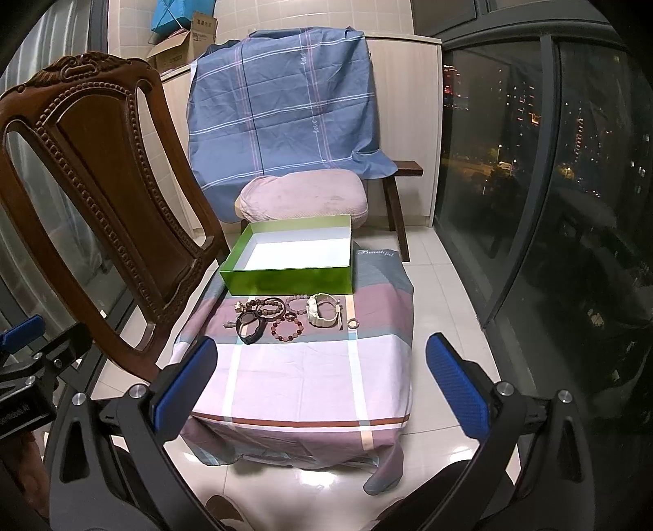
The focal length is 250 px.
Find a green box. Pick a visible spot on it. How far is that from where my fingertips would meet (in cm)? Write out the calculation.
Where the fingertips would meet: at (325, 334), depth ≈ 12.9 cm
Green box: at (273, 275), depth ≈ 48.7 cm
Ahead = object depth - fingertip depth = 48.7 - 12.9 = 35.8 cm
Right of the fingertips ≈ -9.9 cm
Down from the fingertips ≈ -1.7 cm
Distance = √(ahead² + right² + down²) = √(35.8² + (-9.9)² + (-1.7)²) = 37.2 cm
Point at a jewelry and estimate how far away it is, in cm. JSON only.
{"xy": [316, 320], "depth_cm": 43.7}
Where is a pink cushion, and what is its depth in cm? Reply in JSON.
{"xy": [318, 192], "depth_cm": 73.5}
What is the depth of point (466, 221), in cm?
104.2
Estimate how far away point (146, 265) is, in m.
0.36
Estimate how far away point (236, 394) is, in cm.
35.3
